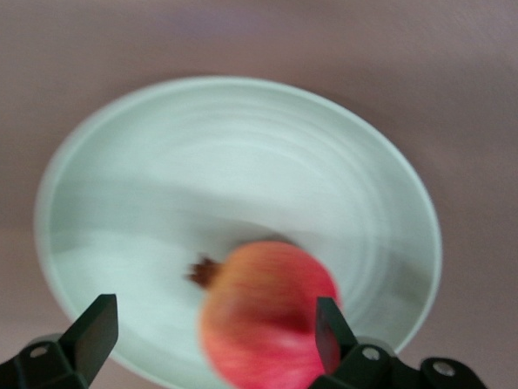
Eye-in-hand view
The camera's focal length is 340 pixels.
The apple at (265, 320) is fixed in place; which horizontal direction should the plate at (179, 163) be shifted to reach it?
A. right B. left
A. right
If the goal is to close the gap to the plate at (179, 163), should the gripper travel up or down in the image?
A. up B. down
A. up
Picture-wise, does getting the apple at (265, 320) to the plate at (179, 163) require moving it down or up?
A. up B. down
A. up
